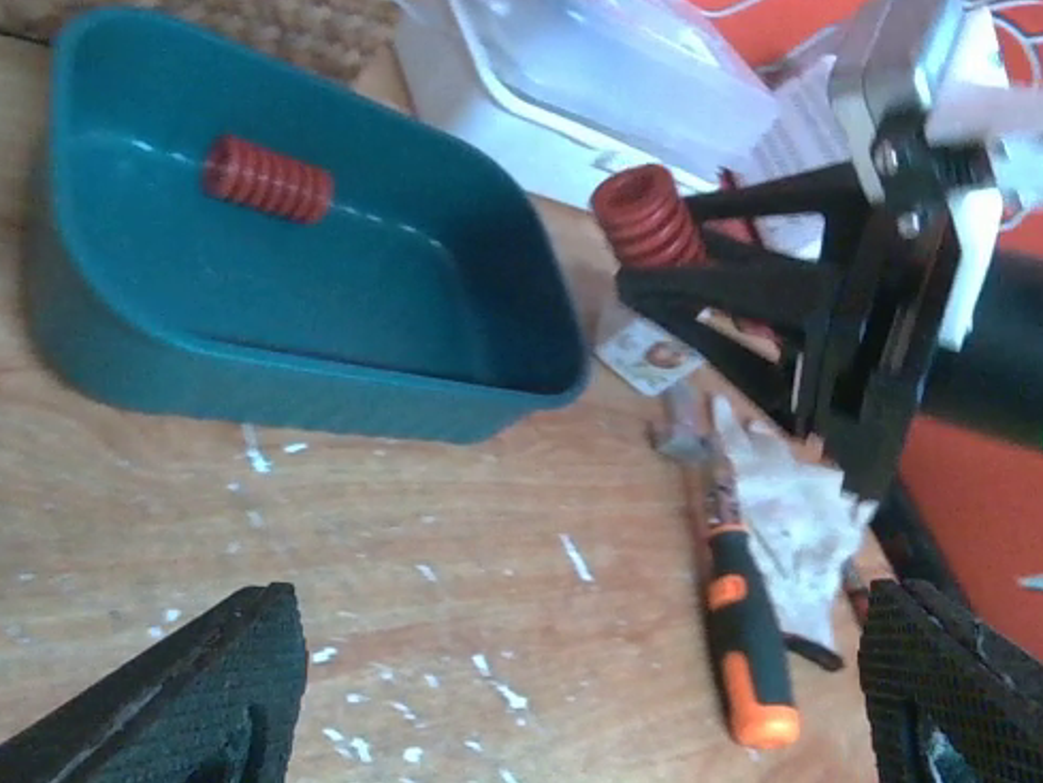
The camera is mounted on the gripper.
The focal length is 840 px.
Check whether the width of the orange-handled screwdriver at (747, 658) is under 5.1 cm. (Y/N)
Y
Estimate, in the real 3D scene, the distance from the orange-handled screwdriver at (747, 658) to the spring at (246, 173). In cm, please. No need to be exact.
My estimate is 35 cm.
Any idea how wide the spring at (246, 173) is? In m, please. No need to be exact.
It's about 0.03 m across.
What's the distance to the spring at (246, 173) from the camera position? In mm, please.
The depth is 375 mm.
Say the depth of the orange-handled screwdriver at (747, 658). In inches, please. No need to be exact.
About 17 in from the camera.
